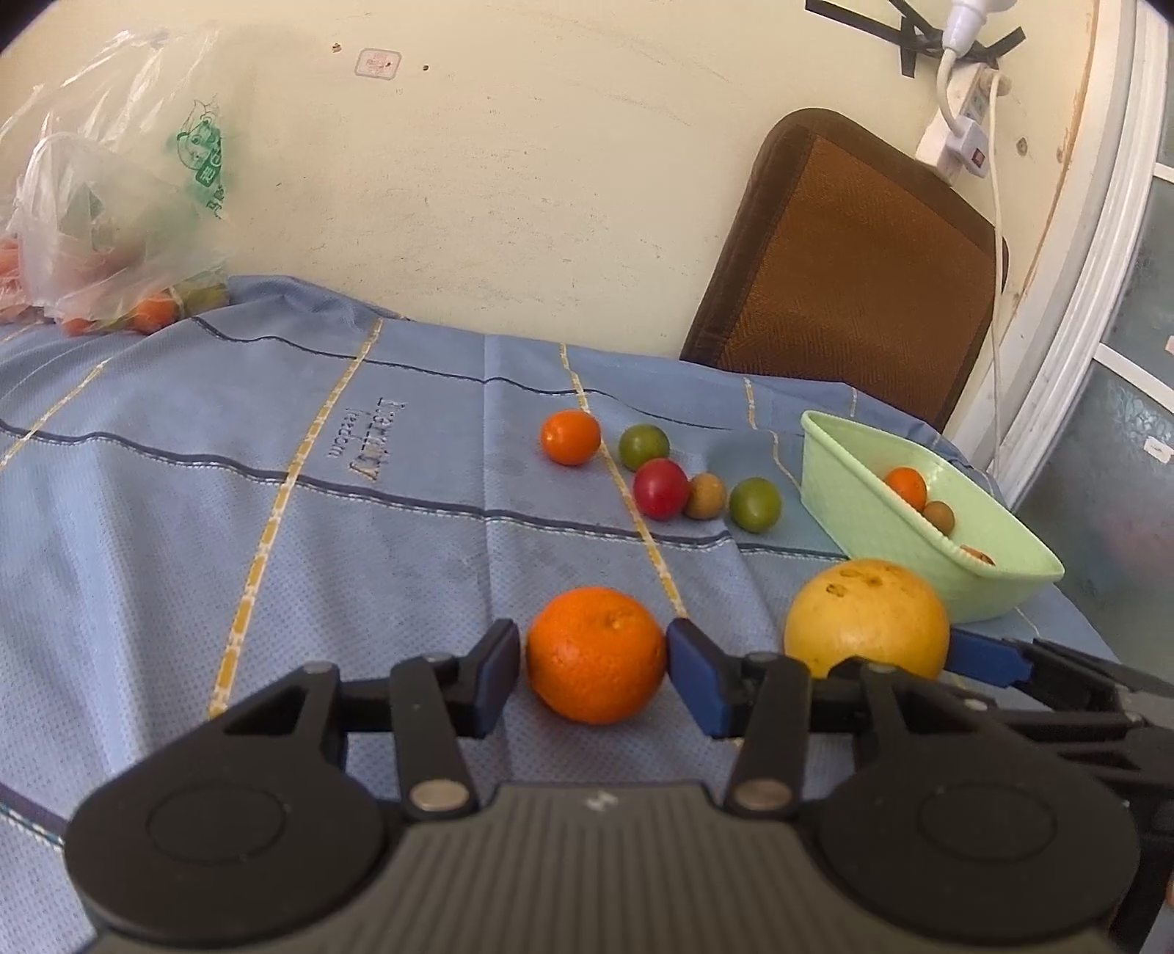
Operator: First claim: the red fruit at (662, 485) is not nearer the camera than the orange at (596, 654). Second claim: the orange at (596, 654) is not nearer the camera than the red fruit at (662, 485). Which is accurate, the first claim or the second claim?
Robot: The first claim
Operator: If the orange at (596, 654) were picked up and set down right beside the red fruit at (662, 485), would it have moved mostly toward the camera or away from the camera?
Robot: Away from the camera
